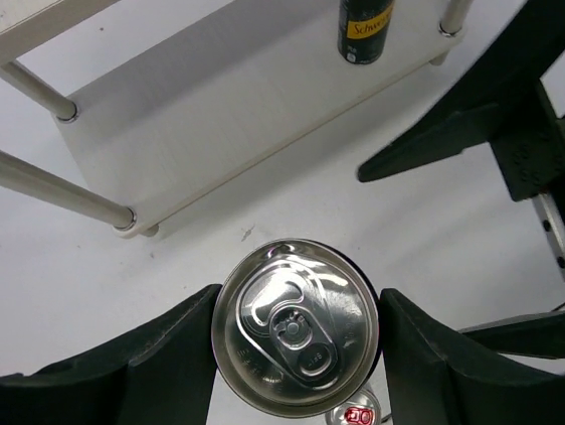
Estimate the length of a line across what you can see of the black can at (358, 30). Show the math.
Actual size ≈ 5.1 cm
Edge pixels: (338, 30), (386, 32)
Size in the image = √((386 − 338)² + (32 − 30)²) = 48 px
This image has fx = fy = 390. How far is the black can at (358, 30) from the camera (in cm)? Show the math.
Depth = focal length × actual size / size in the image = 390 × 5.1 / 48 = 41.4 cm
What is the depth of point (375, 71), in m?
0.479
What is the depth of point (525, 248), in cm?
50.2
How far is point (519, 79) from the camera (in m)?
0.159
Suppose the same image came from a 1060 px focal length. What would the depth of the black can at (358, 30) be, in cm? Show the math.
Depth = focal length × actual size / size in the image = 1060 × 5.1 / 48 = 112.6 cm
